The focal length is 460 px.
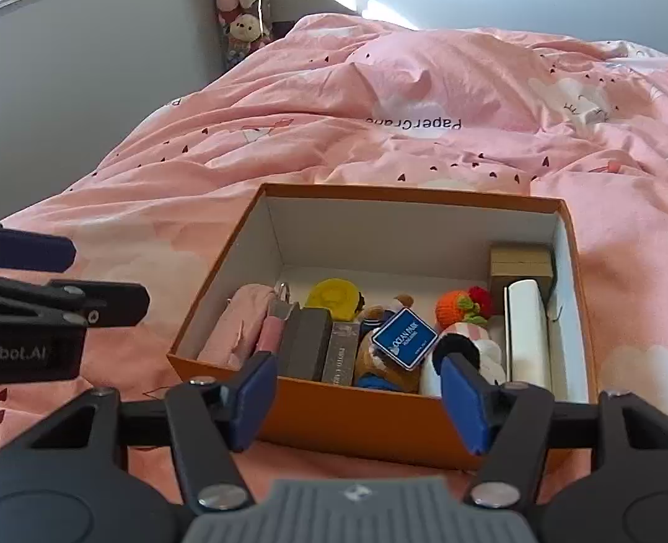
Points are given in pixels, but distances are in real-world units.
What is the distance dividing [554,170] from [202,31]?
1.991 metres

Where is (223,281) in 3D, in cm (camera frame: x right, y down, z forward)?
(-9.5, 0.9, 39.2)

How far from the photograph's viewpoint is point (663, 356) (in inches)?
10.83

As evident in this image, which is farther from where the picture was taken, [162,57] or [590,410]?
[162,57]

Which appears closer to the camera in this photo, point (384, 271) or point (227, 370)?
point (227, 370)

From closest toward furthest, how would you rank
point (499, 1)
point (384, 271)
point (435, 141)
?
point (384, 271) → point (435, 141) → point (499, 1)

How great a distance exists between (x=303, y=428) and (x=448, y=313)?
0.552 feet

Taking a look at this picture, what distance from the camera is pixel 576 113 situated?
27.45 inches

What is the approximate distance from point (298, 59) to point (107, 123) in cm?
101.6

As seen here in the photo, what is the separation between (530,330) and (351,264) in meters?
0.214

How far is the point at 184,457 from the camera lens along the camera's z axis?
0.222 ft

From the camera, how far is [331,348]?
14.65 inches

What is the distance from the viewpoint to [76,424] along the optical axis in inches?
2.97

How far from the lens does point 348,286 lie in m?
0.470

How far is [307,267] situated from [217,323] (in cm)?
17.2

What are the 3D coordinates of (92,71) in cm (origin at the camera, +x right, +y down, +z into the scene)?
(-93.2, -74.1, 146.8)

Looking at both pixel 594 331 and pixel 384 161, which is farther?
pixel 384 161

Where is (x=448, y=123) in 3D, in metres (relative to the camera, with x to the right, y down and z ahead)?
(0.196, -0.256, 0.757)

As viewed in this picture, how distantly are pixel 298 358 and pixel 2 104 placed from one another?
1.454 metres

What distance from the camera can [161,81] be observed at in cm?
183.1

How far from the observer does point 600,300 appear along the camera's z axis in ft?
1.176

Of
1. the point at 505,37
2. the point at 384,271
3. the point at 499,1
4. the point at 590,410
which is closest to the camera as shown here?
the point at 590,410

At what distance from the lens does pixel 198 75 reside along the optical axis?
206.3 centimetres
